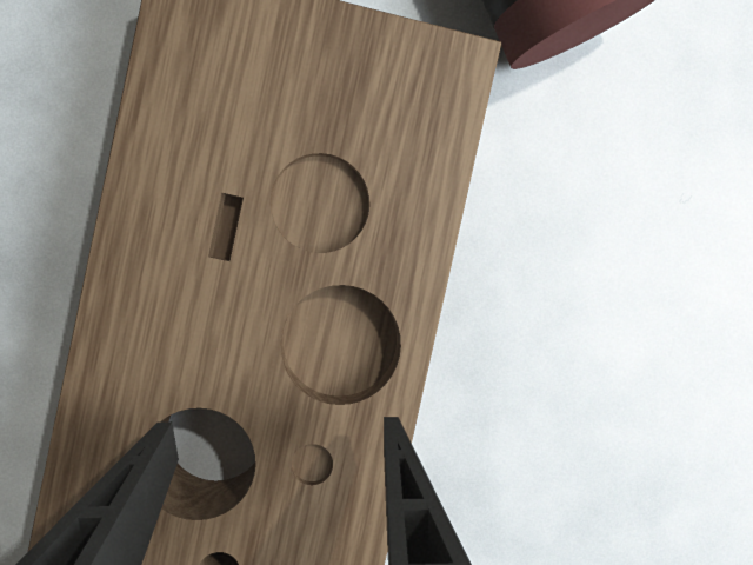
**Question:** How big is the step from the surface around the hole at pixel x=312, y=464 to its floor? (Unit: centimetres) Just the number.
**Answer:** 0.3

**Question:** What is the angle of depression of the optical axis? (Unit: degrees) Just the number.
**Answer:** 85

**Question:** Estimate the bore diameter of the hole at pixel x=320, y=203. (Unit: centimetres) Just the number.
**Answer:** 3.2

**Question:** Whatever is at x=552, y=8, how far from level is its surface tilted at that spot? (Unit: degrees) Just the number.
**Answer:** 42

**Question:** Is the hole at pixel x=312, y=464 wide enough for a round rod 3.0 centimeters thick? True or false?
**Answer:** false

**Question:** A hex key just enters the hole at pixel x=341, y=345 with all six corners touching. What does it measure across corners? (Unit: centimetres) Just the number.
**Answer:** 3.9

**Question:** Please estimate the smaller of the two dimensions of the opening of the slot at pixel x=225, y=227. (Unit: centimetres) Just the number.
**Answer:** 0.7

